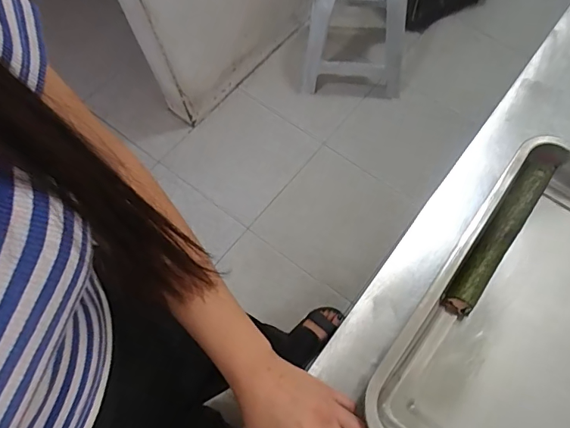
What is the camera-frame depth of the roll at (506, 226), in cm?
49.3
